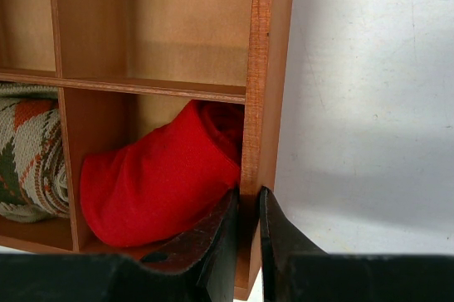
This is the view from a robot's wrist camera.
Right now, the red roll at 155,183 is 1.6 inches from the gripper tips.
